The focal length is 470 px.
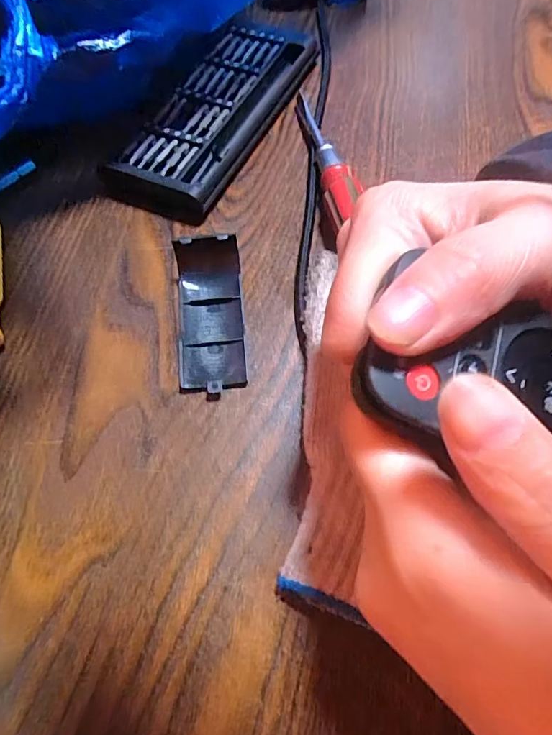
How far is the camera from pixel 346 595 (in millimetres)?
153

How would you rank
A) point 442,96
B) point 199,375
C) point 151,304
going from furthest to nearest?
1. point 442,96
2. point 151,304
3. point 199,375

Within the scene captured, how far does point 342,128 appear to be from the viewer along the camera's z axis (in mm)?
282

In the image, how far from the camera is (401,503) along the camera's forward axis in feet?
0.325

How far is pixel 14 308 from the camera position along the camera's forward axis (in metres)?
0.230

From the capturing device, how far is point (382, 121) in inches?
11.30

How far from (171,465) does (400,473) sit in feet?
0.371

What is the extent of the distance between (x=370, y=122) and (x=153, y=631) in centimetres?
28.7

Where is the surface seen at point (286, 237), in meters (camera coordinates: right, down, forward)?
(0.005, -0.067, 0.244)

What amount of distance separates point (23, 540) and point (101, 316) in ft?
0.336

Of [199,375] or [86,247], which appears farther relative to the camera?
[86,247]

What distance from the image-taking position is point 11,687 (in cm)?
15.8

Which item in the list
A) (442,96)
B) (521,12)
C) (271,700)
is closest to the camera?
(271,700)

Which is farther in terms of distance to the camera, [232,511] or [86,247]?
[86,247]

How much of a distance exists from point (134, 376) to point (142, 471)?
0.143 feet

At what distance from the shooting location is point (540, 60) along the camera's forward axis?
30.4cm

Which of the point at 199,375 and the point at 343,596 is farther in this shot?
the point at 199,375

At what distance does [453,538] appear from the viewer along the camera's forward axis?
91 mm

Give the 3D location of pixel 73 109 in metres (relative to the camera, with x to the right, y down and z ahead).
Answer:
(-0.107, -0.137, 0.255)

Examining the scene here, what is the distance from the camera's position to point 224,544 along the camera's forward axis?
17.6cm

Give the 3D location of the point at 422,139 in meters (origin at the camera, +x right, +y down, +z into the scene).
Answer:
(0.086, -0.135, 0.280)

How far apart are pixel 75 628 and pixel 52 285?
15.5 centimetres
